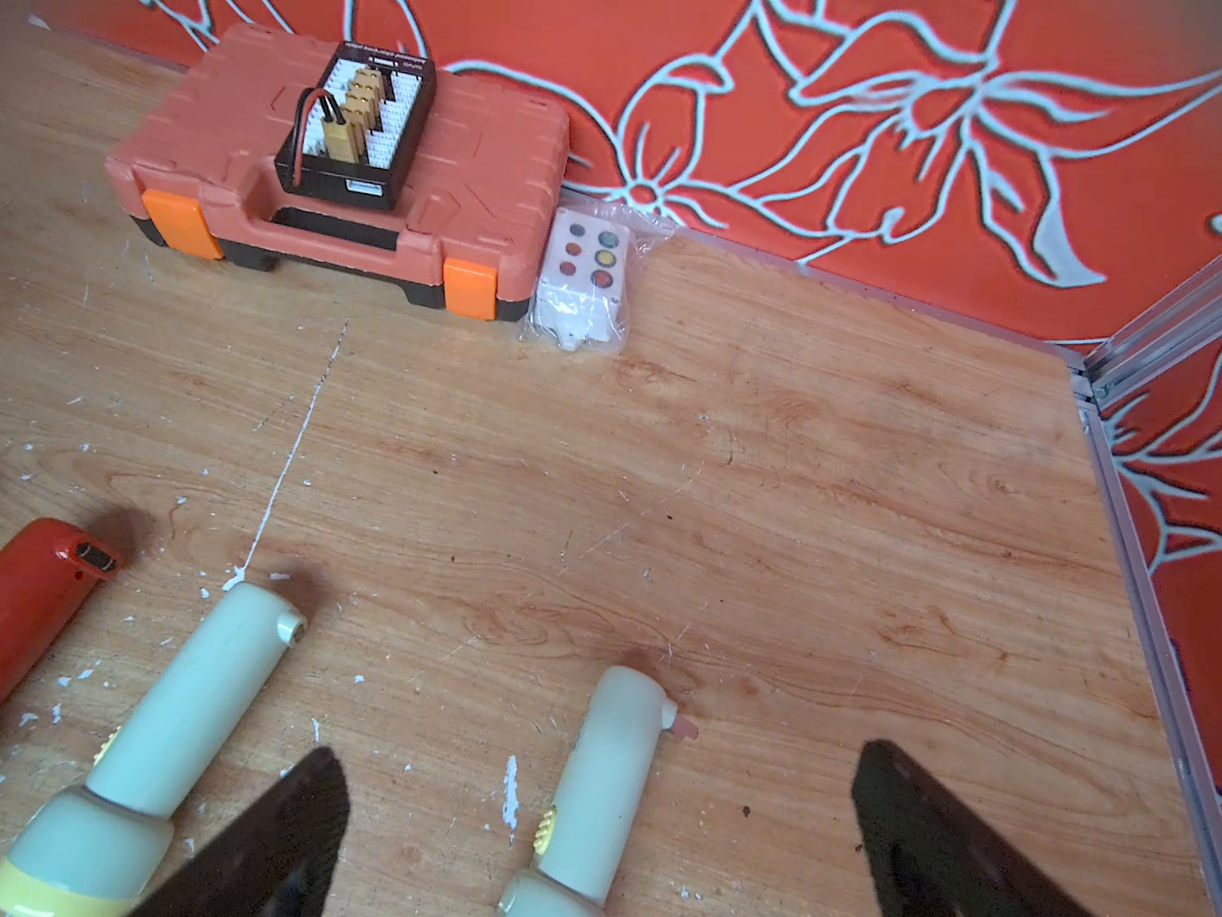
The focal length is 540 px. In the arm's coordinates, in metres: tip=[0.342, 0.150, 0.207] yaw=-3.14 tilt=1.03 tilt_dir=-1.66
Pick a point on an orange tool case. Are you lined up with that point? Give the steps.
Orange tool case: at (461, 237)
Where the gripper would land if lowered vertically: (540, 807)
Error right in the image ≈ -0.076 m
Error up in the image ≈ 0.295 m
Image right, in the arm's axes = (cos(yaw), sin(yaw)) = (cos(-3.14), sin(-3.14)) = (-1.000, -0.002)
Image up, in the arm's axes = (-sin(yaw), cos(yaw)) = (0.002, -1.000)
Move = error right × image right + error up × image up = -0.076 × (-1.000, -0.002) + 0.295 × (0.002, -1.000) = (0.077, -0.295) m
Target = tip + move = (0.342, 0.150) + (0.077, -0.295) = (0.419, -0.145) m
Distance to move = √(0.077² + (-0.295)²) = 0.305 m
Lined up (within 0.02 m)? 0.305 ≥ 0.02, so no
